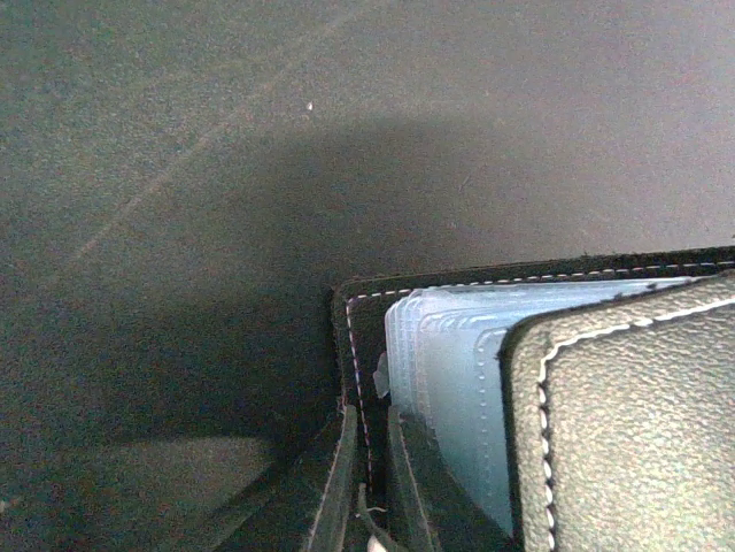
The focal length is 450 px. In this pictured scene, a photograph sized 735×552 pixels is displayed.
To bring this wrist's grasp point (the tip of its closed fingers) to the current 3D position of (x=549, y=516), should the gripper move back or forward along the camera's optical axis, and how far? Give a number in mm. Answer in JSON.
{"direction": "back", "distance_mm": 38}

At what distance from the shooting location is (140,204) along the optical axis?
0.074 metres

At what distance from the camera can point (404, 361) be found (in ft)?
0.296

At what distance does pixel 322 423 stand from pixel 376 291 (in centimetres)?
3.0

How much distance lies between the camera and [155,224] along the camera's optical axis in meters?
0.076

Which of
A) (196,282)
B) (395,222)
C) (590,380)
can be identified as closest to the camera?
(590,380)

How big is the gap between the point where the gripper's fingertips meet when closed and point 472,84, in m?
0.087

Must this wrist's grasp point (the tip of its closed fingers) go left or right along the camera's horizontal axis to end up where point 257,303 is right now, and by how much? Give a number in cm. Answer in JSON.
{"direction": "left", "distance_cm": 2.2}

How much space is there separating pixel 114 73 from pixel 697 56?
0.673 feet

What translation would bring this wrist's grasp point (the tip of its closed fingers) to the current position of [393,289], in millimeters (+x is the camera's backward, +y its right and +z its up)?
(0, 5, 31)

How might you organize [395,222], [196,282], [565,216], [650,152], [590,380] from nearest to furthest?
[590,380] → [196,282] → [395,222] → [565,216] → [650,152]

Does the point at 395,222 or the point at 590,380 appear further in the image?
the point at 395,222

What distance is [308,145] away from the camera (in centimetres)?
9.0

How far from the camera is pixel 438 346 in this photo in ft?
0.282

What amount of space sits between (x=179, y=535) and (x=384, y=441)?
42mm

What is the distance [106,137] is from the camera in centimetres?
7.1

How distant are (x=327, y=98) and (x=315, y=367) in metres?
0.055

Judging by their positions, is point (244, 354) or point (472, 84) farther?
point (472, 84)

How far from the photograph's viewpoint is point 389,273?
0.102m

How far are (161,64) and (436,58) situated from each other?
0.202 feet

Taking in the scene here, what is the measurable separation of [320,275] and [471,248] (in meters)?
0.043

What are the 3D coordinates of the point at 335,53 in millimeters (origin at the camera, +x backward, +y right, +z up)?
(-91, -7, 46)

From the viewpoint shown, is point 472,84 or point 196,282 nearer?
point 196,282

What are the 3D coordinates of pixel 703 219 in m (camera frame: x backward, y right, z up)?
(-0.186, 0.140, 0.025)

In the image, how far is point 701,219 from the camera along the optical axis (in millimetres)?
186

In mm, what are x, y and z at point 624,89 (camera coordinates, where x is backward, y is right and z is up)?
(-148, 85, 63)

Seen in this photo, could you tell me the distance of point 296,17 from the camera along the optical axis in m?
0.086
